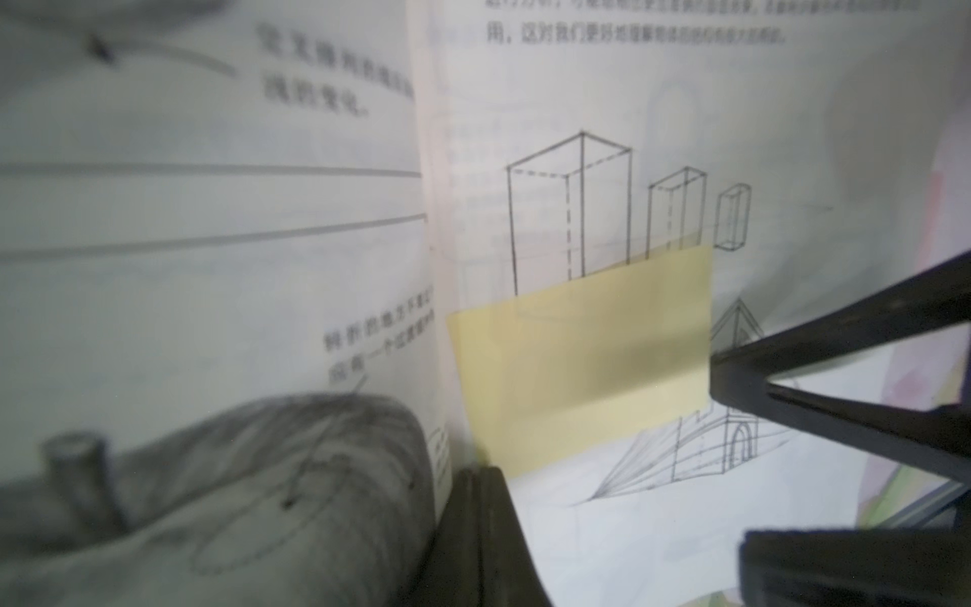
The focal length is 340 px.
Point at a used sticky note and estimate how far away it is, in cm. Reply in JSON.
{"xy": [578, 357], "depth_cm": 9.8}
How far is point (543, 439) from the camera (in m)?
0.10
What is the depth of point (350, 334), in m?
0.07
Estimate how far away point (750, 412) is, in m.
0.11
